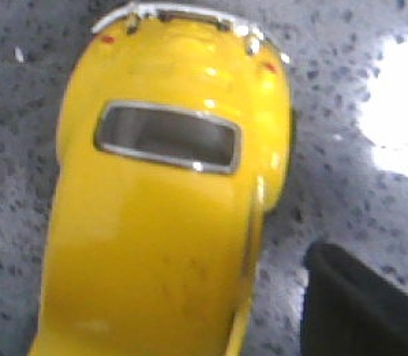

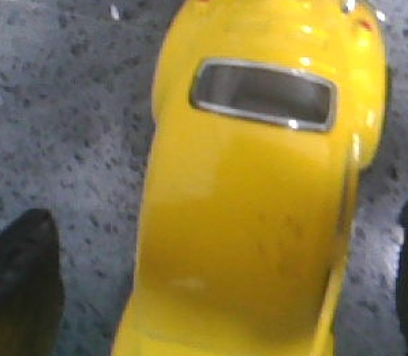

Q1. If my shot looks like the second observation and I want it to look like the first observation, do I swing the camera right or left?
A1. Right.

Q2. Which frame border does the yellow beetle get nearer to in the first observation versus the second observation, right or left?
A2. Left.

